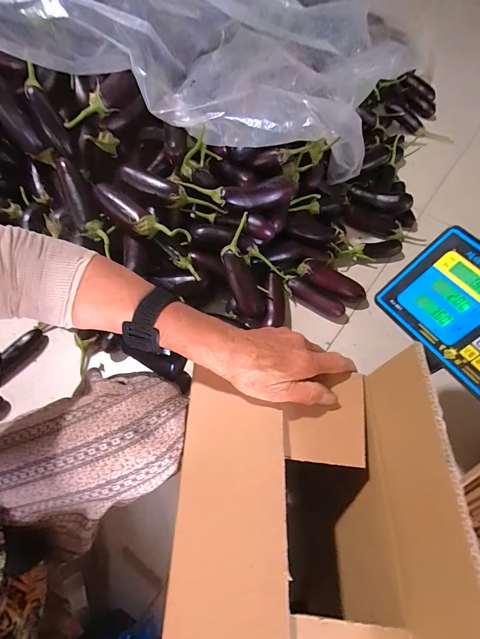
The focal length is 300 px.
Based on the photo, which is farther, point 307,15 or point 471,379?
point 307,15

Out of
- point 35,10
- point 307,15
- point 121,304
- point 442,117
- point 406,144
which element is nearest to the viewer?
point 121,304

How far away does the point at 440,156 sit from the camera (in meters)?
1.175

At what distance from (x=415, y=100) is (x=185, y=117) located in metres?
1.164

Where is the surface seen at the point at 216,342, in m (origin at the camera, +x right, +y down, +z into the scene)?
(-0.022, 0.021, 0.278)

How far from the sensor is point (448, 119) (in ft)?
4.462

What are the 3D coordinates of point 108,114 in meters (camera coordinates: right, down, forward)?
(-0.303, -0.473, 0.703)

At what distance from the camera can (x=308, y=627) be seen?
0.226 metres

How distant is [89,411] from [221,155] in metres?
0.745

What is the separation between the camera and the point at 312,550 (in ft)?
1.514

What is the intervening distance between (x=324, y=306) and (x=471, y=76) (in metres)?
1.581

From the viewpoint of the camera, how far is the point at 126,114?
77.6 cm

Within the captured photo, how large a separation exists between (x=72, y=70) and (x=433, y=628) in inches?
40.19

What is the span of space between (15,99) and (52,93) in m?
0.128

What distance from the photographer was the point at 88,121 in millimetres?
714

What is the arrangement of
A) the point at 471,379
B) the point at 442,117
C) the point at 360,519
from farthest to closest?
the point at 442,117
the point at 471,379
the point at 360,519

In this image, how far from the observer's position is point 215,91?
2.502ft

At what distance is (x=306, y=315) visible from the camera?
0.818 metres

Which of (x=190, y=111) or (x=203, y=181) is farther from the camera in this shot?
(x=203, y=181)

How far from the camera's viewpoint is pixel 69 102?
0.783 metres

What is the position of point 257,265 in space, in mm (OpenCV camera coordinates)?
(46, -140, 783)

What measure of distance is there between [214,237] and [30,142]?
47.4cm

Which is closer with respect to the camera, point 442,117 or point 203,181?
point 203,181
